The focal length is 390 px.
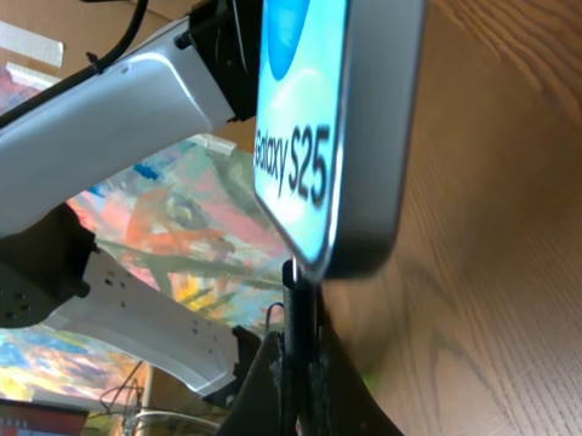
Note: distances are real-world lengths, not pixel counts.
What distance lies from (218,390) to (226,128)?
61.6 cm

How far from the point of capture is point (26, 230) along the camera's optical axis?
0.916 ft

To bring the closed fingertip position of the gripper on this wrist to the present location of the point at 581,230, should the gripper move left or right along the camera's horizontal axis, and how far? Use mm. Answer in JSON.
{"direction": "right", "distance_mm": 222}

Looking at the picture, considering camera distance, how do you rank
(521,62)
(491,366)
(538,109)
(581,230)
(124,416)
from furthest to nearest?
1. (124,416)
2. (521,62)
3. (538,109)
4. (491,366)
5. (581,230)

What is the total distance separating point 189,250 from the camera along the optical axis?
1.155 metres

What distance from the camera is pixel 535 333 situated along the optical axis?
30.8 cm

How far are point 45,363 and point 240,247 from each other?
1013 mm

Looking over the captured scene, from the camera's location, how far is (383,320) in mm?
467

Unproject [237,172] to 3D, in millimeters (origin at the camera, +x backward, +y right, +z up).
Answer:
(-973, -133, 112)

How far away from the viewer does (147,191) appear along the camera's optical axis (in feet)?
3.241

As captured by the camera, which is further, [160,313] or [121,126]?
[160,313]

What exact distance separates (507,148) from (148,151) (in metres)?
0.324

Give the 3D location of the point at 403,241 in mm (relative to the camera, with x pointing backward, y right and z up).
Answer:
(-472, 134, -28)

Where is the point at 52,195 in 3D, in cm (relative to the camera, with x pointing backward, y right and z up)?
(-25.3, -15.4, 1.5)

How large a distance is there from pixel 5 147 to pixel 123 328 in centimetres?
17.9

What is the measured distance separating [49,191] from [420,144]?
0.404 metres

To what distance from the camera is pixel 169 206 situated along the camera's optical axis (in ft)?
3.382

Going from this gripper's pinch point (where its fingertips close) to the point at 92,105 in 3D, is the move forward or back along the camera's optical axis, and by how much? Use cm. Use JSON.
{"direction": "forward", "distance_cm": 13.0}

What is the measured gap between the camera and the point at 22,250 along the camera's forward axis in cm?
27.2

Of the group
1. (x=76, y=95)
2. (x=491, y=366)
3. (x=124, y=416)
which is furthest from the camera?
(x=124, y=416)

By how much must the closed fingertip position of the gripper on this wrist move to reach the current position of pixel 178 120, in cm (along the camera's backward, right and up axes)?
(-14.1, -6.7, 9.3)

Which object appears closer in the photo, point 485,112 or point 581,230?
point 581,230

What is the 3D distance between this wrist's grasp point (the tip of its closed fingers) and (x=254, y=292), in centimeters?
124.8

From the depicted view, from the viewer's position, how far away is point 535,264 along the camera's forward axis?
323 millimetres

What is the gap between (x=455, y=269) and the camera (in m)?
0.393

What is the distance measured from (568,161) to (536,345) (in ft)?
0.495

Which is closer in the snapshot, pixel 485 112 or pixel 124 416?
pixel 485 112
